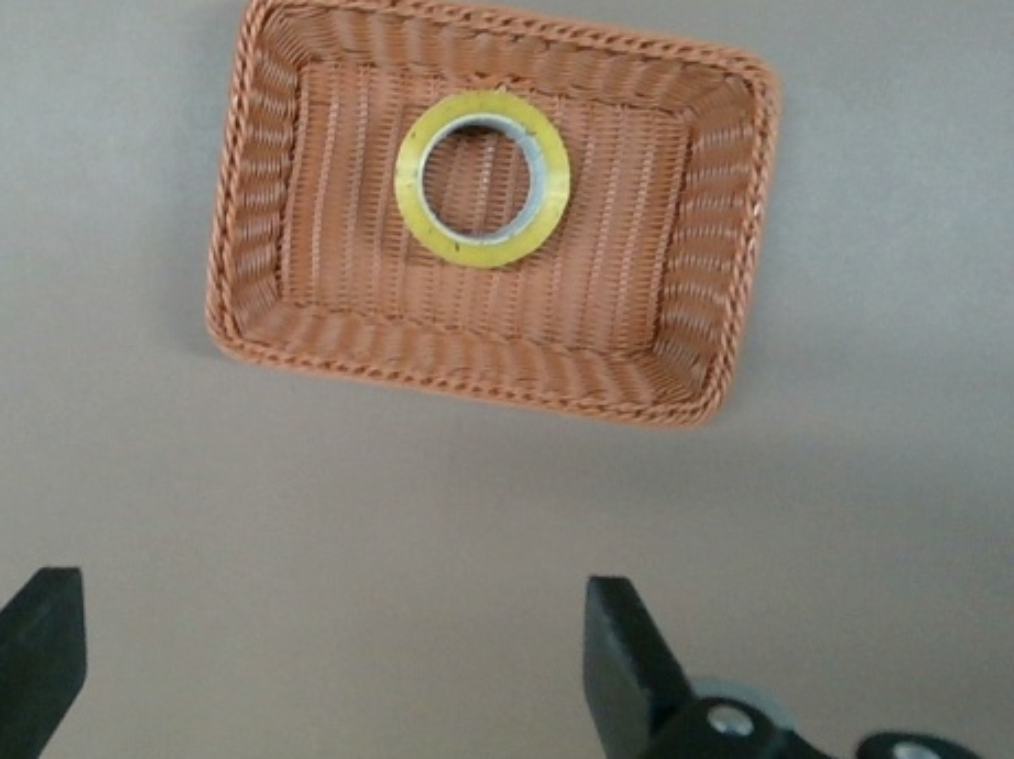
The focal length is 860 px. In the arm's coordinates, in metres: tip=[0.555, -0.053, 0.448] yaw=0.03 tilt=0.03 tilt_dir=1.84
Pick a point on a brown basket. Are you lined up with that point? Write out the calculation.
Brown basket: pixel (267, 236)
Going straight down, the gripper lands at: (379, 357)
Offset right in the image ≈ -0.077 m
Offset up in the image ≈ 0.082 m
Image right, in the arm's axes = (cos(yaw), sin(yaw)) = (cos(0.03), sin(0.03)) = (1.000, 0.030)
Image up, in the arm's axes = (-sin(yaw), cos(yaw)) = (-0.030, 1.000)
Move = offset right × image right + offset up × image up = -0.077 × (1.000, 0.030) + 0.082 × (-0.030, 1.000) = (-0.079, 0.080) m
New position = tip + move = (0.555, -0.053) + (-0.079, 0.080) = (0.476, 0.027) m
Distance to move = √((-0.079)² + 0.080²) = 0.112 m
Lined up (within 0.02 m)? 0.112 ≥ 0.02, so no
